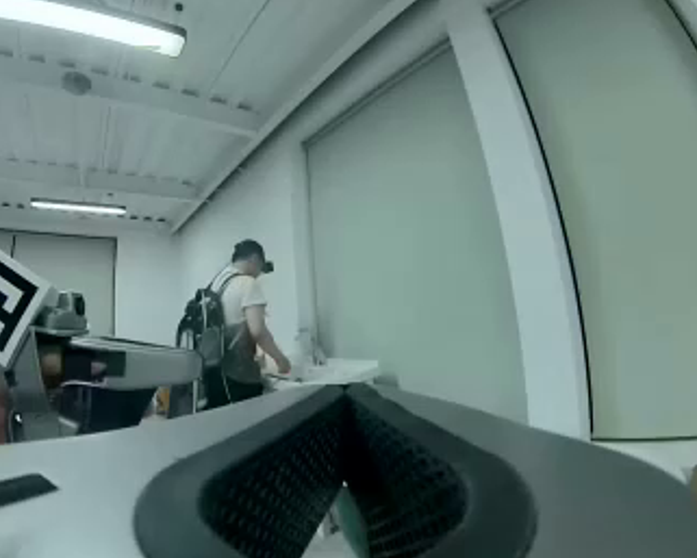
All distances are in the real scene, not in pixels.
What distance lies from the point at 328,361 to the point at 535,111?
1.97m

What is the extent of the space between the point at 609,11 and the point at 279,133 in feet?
8.44

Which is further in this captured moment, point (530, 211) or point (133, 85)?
point (133, 85)

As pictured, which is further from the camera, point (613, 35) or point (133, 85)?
point (133, 85)

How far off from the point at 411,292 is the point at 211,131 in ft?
8.16

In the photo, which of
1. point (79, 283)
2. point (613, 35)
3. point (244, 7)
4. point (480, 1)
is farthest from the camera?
point (79, 283)

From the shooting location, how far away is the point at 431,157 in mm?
1793

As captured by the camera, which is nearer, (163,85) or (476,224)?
(476,224)

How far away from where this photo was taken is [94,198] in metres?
3.84

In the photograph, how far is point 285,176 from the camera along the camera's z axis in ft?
8.70

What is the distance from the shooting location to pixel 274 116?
2.45 metres

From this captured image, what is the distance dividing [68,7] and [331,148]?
6.451 ft

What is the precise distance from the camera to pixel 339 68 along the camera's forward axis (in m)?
2.10

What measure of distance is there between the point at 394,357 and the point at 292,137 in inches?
77.15

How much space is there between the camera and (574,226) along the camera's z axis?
4.118 feet

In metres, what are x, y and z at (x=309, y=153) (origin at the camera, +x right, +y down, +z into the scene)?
(-0.342, -1.091, 2.692)

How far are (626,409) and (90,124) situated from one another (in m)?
4.28

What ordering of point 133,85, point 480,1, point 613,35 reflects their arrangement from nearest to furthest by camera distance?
point 613,35
point 480,1
point 133,85

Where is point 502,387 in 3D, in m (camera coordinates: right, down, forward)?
(0.755, 0.551, 1.533)

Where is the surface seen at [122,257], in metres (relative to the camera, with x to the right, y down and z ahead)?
(-3.520, -0.248, 4.516)

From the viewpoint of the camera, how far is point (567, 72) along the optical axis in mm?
1166

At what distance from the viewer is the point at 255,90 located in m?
2.36

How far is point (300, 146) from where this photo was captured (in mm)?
2710
